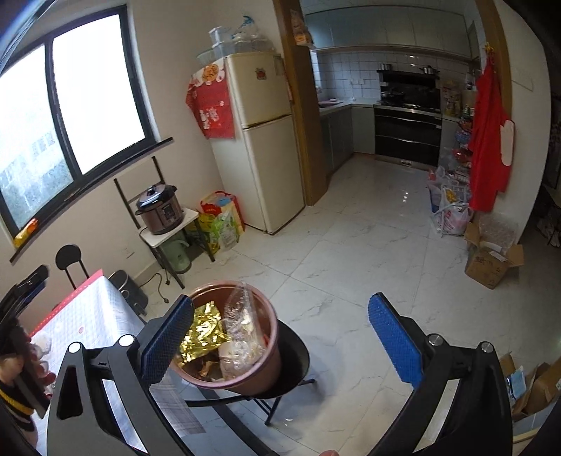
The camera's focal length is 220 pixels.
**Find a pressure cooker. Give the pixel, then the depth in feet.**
column 160, row 210, 3.7 feet

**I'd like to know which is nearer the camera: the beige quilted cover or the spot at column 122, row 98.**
beige quilted cover not found

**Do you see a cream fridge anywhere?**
yes

